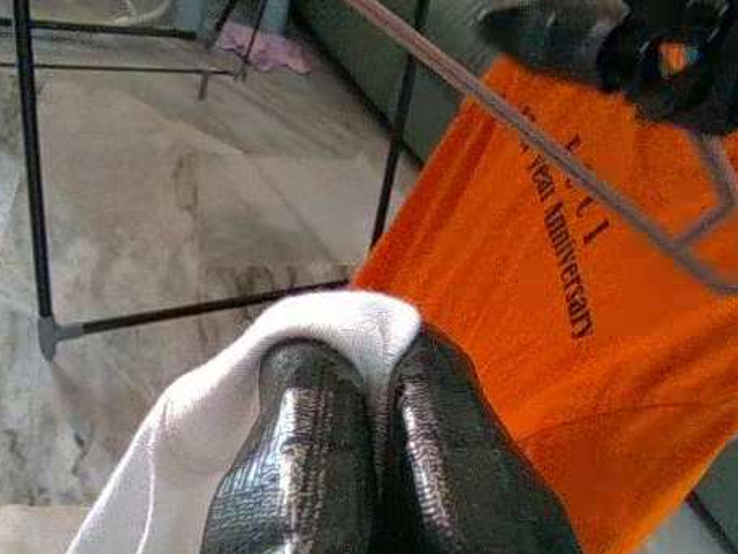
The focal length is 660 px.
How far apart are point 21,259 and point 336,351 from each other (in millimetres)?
1013

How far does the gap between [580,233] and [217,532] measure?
1.528 ft

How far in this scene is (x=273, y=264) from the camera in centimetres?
118.0

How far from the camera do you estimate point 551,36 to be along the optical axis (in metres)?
0.286

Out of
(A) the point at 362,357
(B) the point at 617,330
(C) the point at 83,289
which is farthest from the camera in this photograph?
(C) the point at 83,289

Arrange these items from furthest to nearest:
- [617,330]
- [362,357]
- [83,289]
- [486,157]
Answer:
[83,289] → [486,157] → [617,330] → [362,357]

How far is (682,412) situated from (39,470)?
0.714 m

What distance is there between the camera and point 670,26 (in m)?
0.265

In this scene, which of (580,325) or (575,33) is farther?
(580,325)

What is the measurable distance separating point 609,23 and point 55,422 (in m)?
0.794

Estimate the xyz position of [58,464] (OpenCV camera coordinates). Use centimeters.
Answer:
(-38.8, 23.5, 78.2)

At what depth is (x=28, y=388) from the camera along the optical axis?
0.828 meters

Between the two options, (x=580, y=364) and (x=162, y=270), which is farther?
(x=162, y=270)

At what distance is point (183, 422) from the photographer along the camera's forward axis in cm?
10.0

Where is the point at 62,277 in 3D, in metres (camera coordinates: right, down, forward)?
(-0.467, 0.001, 0.965)

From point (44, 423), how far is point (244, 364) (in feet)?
2.750

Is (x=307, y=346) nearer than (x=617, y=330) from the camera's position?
Yes

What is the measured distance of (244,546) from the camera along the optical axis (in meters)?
0.059

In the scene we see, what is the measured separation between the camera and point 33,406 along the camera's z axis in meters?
0.816

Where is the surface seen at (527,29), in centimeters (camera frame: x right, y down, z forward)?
(6.7, -10.5, 29.2)

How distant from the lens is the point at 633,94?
28.1 cm

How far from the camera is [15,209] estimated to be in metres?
1.009

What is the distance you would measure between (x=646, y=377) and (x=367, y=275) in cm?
32.2
